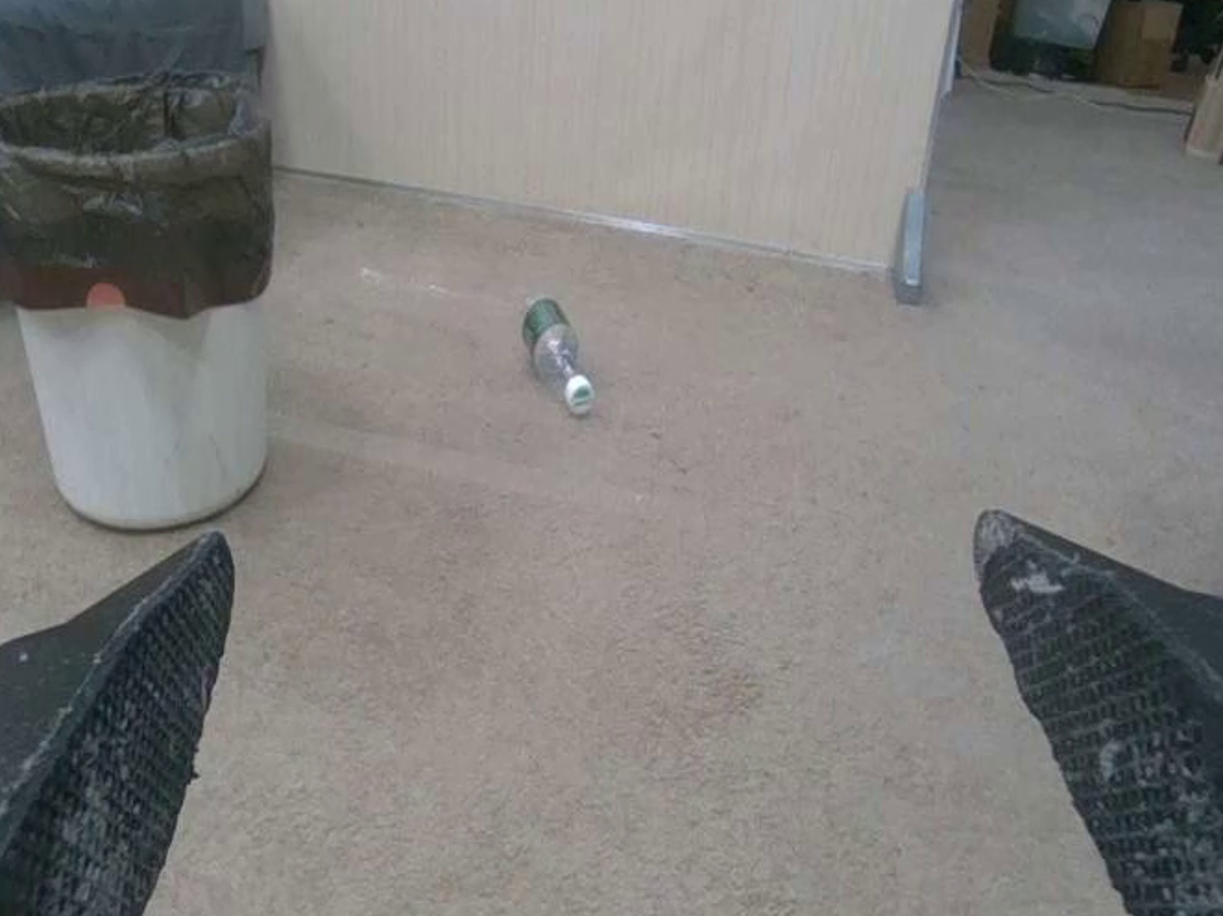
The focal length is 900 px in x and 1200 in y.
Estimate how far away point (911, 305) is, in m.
1.307
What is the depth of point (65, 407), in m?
0.716
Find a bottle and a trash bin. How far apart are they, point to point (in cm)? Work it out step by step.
Bottle: pixel (547, 333), depth ~ 101.2 cm
Trash bin: pixel (130, 189), depth ~ 63.7 cm
Offset in the image plane ~ 30.5 cm
Depth offset = 101.2 - 63.7 = 37.5 cm
Distance = sqrt(offset in the image plane**2 + depth offset**2) = sqrt(30.5**2 + 37.5**2) = 48.3 cm
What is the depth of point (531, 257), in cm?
132.7
